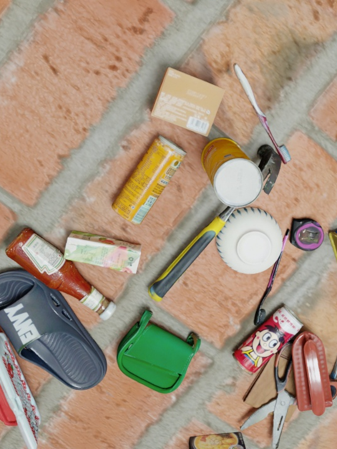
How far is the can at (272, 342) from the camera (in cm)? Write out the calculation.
Edges: (241, 365), (294, 315)
Actual span across the line of sight ≈ 13.3 cm
Span in the image = sqrt((294 - 241)^2 + (365 - 315)^2) = 73 px
Focal length ≈ 570 px
Depth = focal length * actual span / span in the image = 570 * 13.3 / 73 = 103.8 cm
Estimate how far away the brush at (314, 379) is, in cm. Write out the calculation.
Edges: (304, 331), (317, 415)
Actual span across the line of sight ≈ 15.1 cm
Span in the image = sqrt((317 - 304)^2 + (415 - 331)^2) = 85 px
Depth = focal length * actual span / span in the image = 570 * 15.1 / 85 = 101.3 cm
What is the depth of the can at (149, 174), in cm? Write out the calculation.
Edges: (173, 143), (124, 218)
Actual span across the line of sight ≈ 14.8 cm
Span in the image = sqrt((173 - 124)^2 + (218 - 143)^2) = 90 px
Depth = focal length * actual span / span in the image = 570 * 14.8 / 90 = 93.7 cm
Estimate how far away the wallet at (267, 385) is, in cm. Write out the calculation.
Edges: (290, 345), (290, 415)
Actual span across the line of sight ≈ 13.1 cm
Span in the image = 415 - 345 = 70 px
Depth = focal length * actual span / span in the image = 570 * 13.1 / 70 = 106.7 cm
